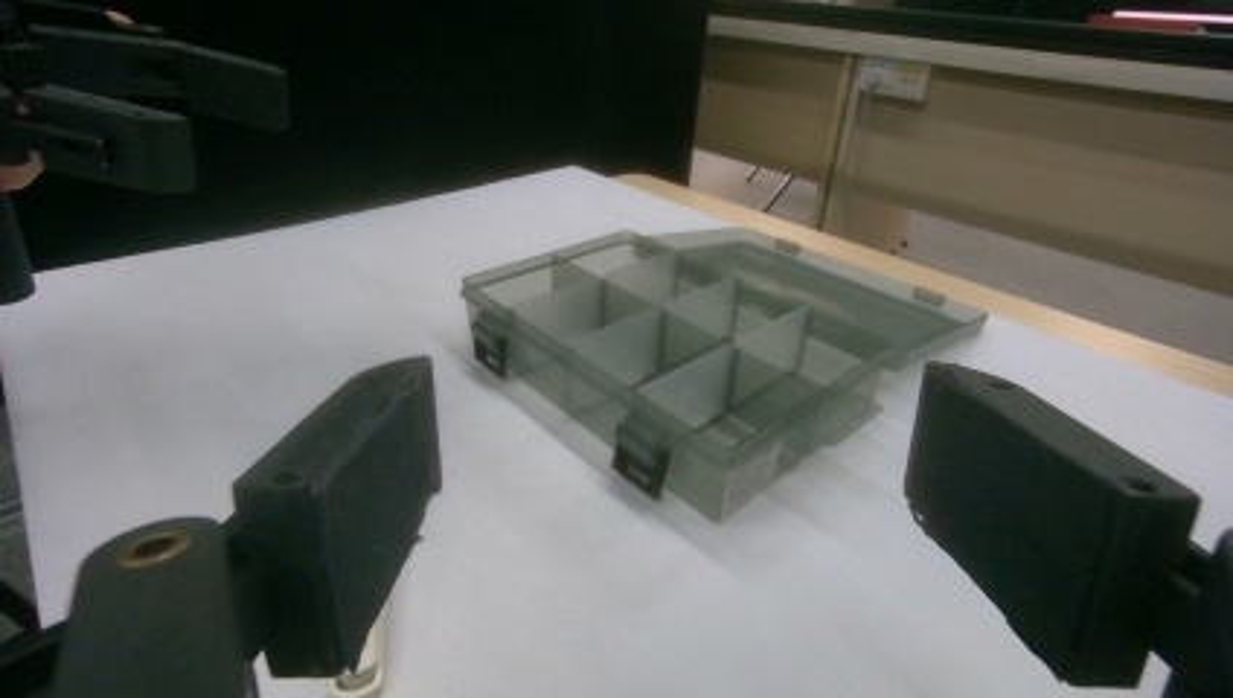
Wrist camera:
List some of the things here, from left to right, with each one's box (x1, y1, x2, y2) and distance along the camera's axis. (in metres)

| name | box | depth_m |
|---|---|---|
| gray plastic compartment box | [462, 230, 986, 521] | 0.293 |
| white power outlet | [858, 55, 931, 102] | 1.563 |

